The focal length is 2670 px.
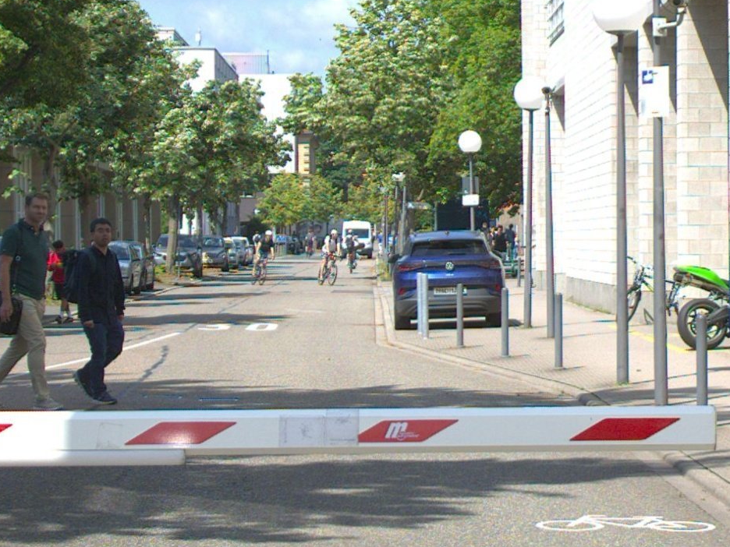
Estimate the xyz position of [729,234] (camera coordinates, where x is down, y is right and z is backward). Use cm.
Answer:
(-53, 501, -3666)

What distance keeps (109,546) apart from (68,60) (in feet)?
112

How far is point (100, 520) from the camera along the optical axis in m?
13.7

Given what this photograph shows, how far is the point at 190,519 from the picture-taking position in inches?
541

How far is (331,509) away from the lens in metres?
14.2

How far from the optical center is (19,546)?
1252 centimetres

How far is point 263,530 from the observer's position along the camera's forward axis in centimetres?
1328

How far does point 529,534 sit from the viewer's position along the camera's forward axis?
43.1 ft

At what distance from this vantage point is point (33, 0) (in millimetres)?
44285

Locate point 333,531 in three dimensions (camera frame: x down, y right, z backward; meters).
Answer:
(1.26, -0.15, -13.21)

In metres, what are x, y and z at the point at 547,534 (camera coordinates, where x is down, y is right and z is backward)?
(1.28, 0.90, -13.16)

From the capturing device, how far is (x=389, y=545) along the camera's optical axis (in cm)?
1269

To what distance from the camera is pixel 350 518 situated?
1382cm

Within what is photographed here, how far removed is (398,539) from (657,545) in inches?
48.8
